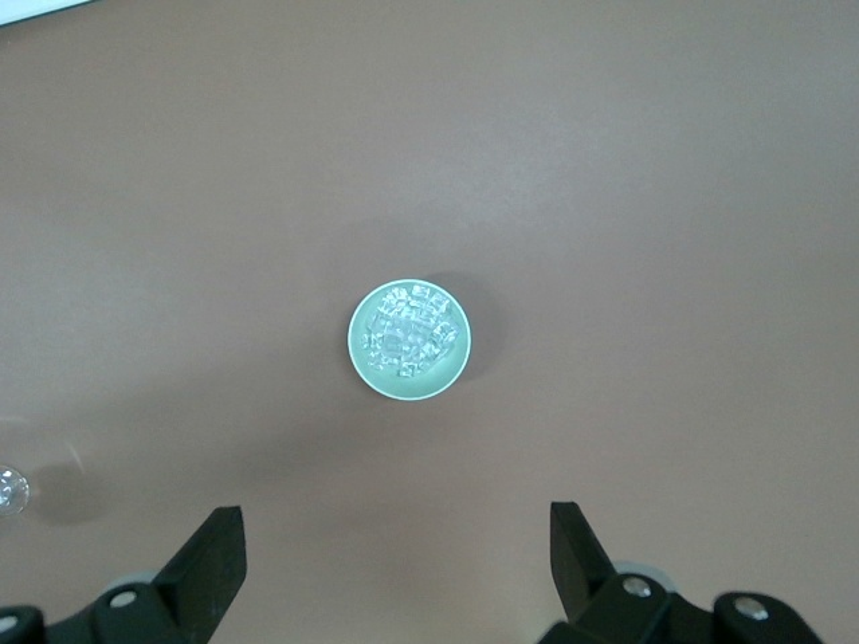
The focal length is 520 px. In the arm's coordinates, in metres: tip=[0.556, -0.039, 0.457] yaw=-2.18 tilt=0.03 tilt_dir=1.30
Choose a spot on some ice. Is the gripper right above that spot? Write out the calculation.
Ice: pixel (407, 333)
Going straight down, the gripper lands at: (429, 328)
Gap right in the picture ≈ -0.025 m
Gap up in the picture ≈ -0.006 m
Picture right, in the arm's axes = (cos(yaw), sin(yaw)) = (cos(-2.18), sin(-2.18)) = (-0.572, -0.820)
Picture up, in the arm's axes = (-sin(yaw), cos(yaw)) = (0.820, -0.572)
Move = gap right * picture right + gap up * picture up = -0.025 * (-0.572, -0.820) + (-0.006) * (0.820, -0.572) = (0.009, 0.024) m
Target = tip + move = (0.556, -0.039) + (0.009, 0.024) = (0.565, -0.015) m
Length of the move = sqrt(0.009^2 + 0.024^2) = 0.026 m
Lined up (within 0.02 m)? 0.026 >= 0.02, so no
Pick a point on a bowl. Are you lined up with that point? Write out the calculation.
Bowl: pixel (365, 362)
Going straight down, the gripper lands at: (429, 328)
Gap right in the picture ≈ -0.074 m
Gap up in the picture ≈ -0.038 m
Picture right, in the arm's axes = (cos(yaw), sin(yaw)) = (cos(-2.18), sin(-2.18)) = (-0.572, -0.820)
Picture up, in the arm's axes = (-sin(yaw), cos(yaw)) = (0.820, -0.572)
Move = gap right * picture right + gap up * picture up = -0.074 * (-0.572, -0.820) + (-0.038) * (0.820, -0.572) = (0.011, 0.082) m
Target = tip + move = (0.556, -0.039) + (0.011, 0.082) = (0.567, 0.043) m
Length of the move = sqrt(0.011^2 + 0.082^2) = 0.083 m
Lined up (within 0.02 m)? 0.083 >= 0.02, so no
